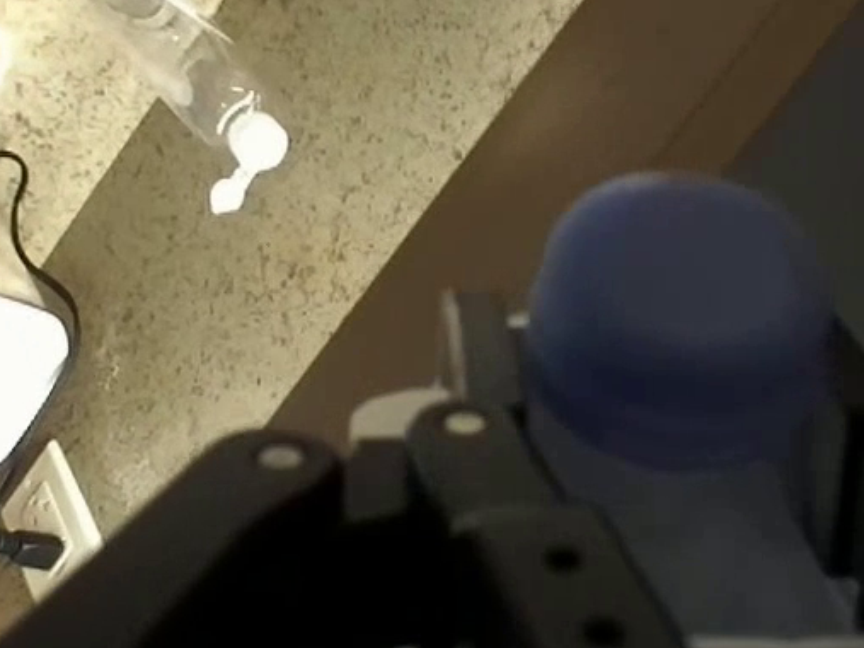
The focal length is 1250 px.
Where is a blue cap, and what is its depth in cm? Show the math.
Location: (675, 297)
Edges: (530, 310), (829, 333)
Span in pixels = √((829 - 530)² + (333 - 310)²) = 300 px
True span ≈ 3.6 cm
Distance from the camera = focal length × true span / span in pixels = 1250 × 3.6 / 300 = 15.0 cm
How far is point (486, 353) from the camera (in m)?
0.147
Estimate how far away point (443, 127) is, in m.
0.747
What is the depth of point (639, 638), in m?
0.089
